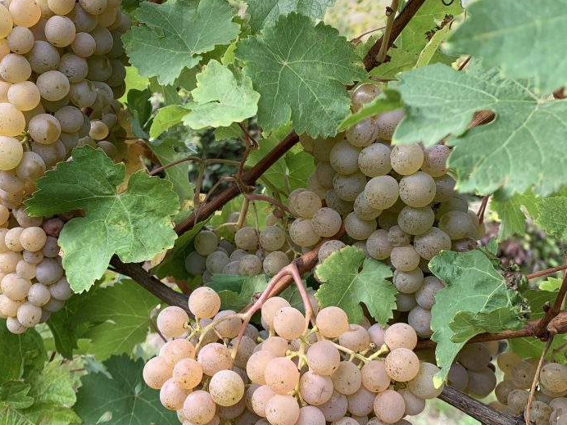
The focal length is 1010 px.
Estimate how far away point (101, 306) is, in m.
0.72
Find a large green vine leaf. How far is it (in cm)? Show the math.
Pixel: (105, 214)
Edge pixels: (36, 191), (174, 237)
Size in the image = sqrt((174 - 36)^2 + (237 - 191)^2) = 145 px
Real size ≈ 8.5 cm
Distance from the camera = focal length * real size / size in the image = 1010 * 8.5 / 145 = 59.2 cm
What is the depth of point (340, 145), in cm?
57.2
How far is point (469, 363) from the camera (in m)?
0.59
